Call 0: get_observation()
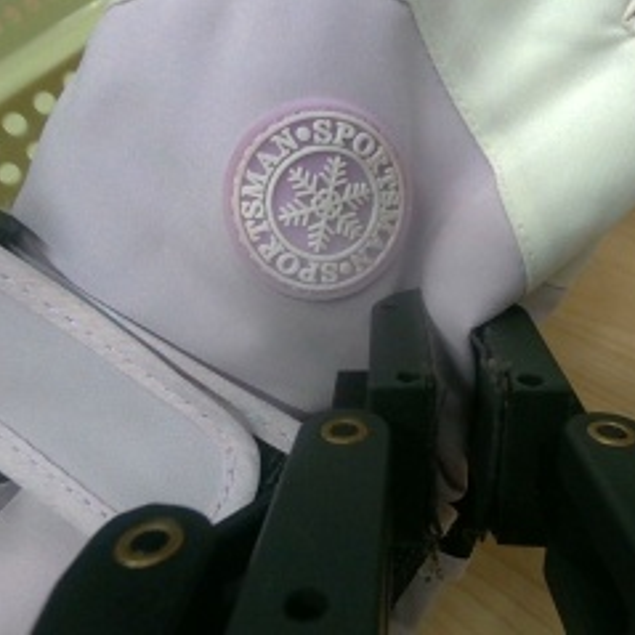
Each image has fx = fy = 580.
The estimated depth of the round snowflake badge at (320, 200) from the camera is 0.09m.
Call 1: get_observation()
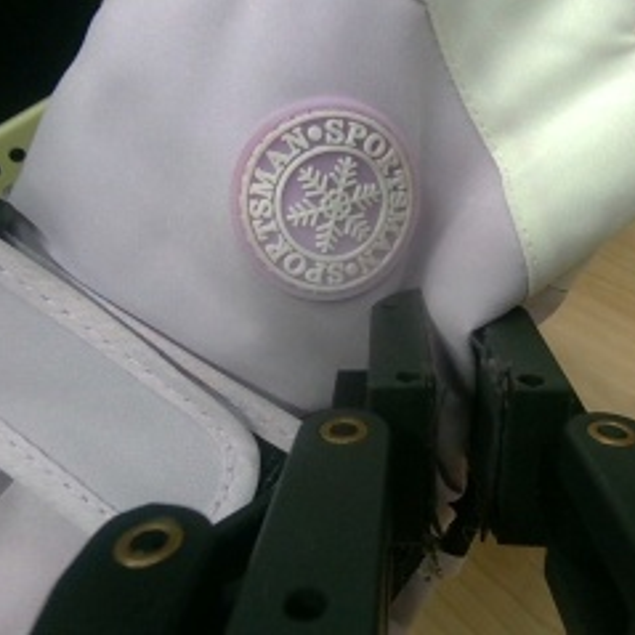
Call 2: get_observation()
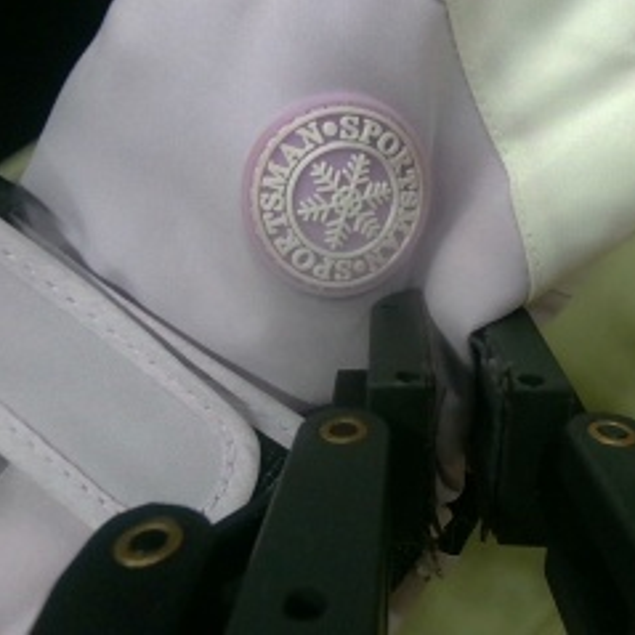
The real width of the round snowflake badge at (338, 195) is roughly 0.03m.
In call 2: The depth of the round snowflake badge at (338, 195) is 0.09m.
